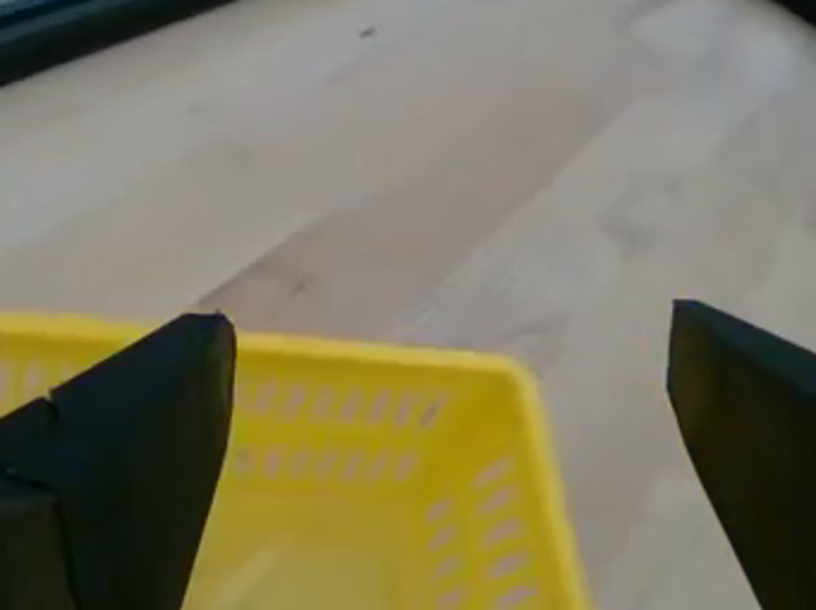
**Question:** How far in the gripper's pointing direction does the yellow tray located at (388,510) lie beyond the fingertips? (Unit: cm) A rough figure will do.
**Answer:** 7 cm

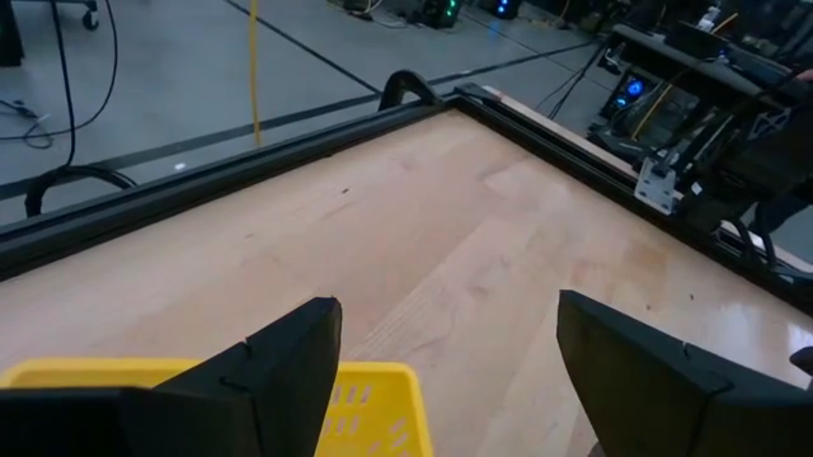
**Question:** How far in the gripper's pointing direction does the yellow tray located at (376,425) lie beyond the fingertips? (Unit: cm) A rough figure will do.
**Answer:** 6 cm

